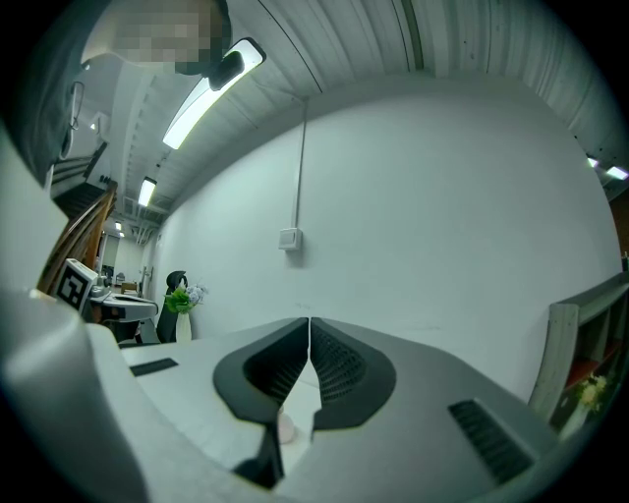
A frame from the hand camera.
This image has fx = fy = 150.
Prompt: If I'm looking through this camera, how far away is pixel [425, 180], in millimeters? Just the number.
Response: 440

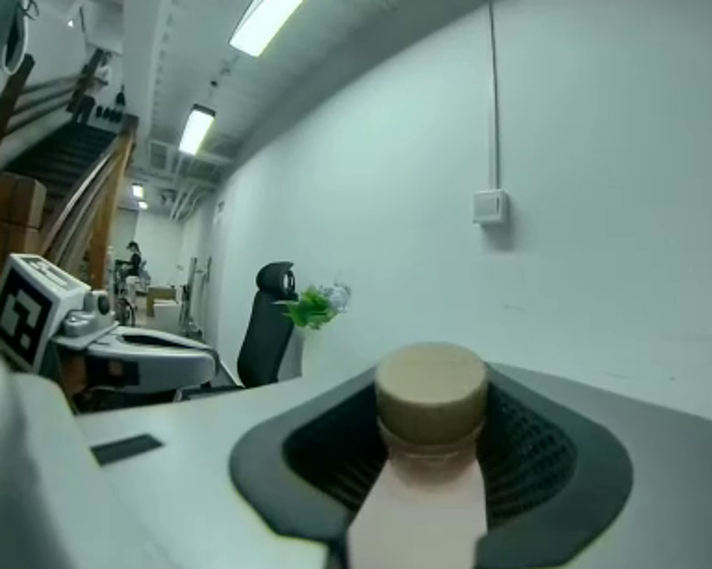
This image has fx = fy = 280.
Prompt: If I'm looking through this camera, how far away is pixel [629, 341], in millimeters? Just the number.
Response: 409

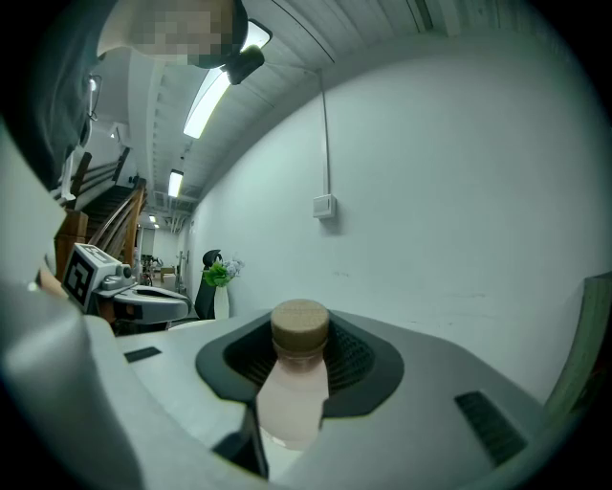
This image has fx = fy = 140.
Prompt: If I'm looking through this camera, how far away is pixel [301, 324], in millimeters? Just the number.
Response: 84

